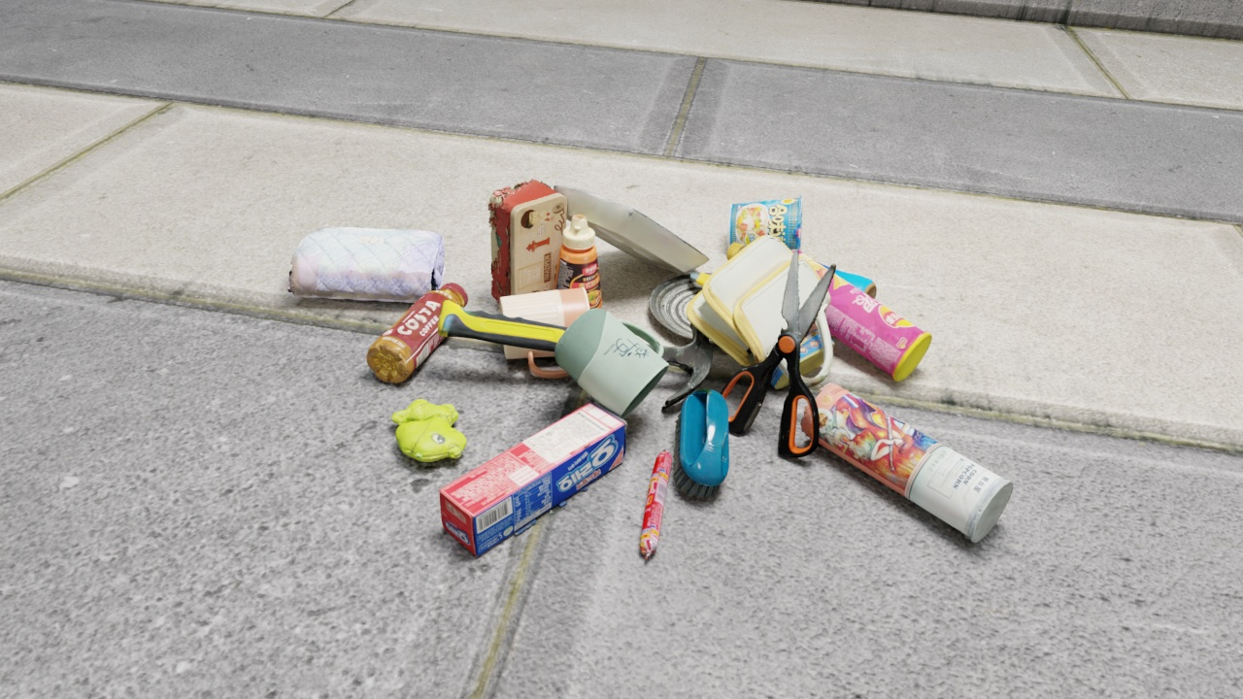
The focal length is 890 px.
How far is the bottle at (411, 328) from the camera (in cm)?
111.2
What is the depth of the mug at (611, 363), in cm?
98.9
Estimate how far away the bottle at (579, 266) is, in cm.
116.0
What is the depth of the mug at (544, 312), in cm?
110.4
